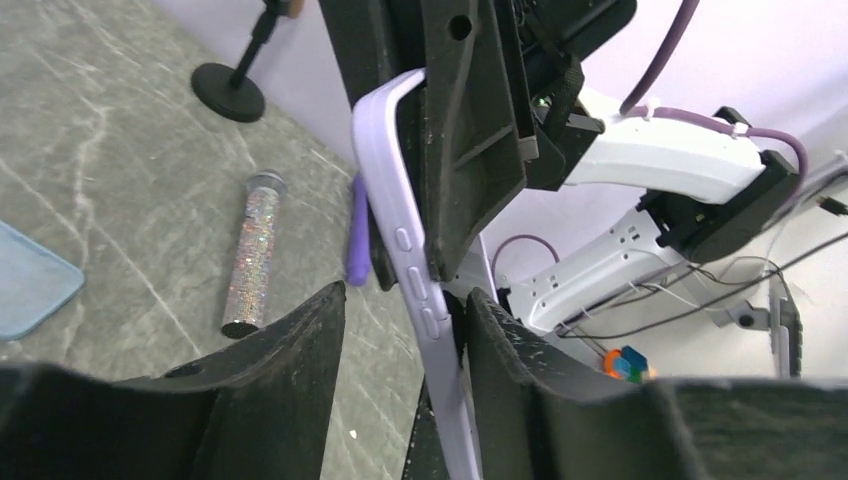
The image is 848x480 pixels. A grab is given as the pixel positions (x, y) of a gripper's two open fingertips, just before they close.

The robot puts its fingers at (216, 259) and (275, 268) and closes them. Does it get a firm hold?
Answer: Yes

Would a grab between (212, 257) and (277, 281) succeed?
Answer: Yes

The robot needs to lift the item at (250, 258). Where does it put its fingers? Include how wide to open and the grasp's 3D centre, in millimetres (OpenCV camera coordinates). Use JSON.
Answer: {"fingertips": [[220, 245], [275, 263]], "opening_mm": 66, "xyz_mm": [-203, 14, 503]}

